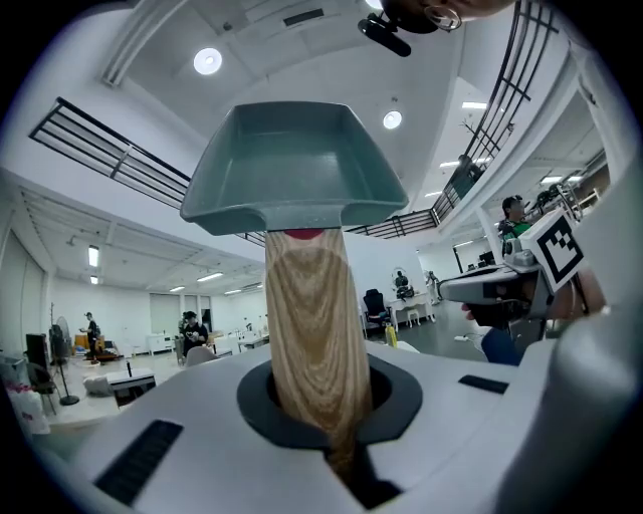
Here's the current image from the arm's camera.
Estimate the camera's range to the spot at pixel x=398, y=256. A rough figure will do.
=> ~400 cm.
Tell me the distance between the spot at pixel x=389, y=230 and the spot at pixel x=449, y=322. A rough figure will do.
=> ~403 cm.
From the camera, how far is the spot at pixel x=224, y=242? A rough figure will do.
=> ~278 cm.
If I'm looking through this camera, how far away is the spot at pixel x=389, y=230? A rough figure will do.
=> ~569 cm.
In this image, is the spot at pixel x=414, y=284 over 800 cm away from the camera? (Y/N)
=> N.
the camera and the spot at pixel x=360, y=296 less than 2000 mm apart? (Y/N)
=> N.
